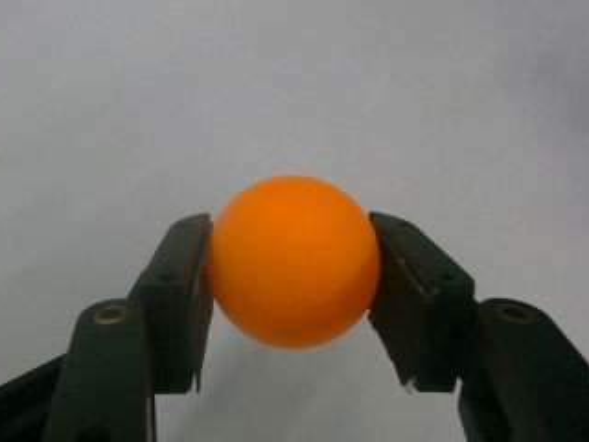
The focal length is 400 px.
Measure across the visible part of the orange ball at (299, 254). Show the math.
Real span ≈ 3.5 cm
Opposite edges: (233, 321), (353, 202)
Span in the image = √((353 − 233)² + (321 − 202)²) = 169 px
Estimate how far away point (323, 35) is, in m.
0.269
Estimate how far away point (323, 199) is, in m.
0.078
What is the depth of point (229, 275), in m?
0.079
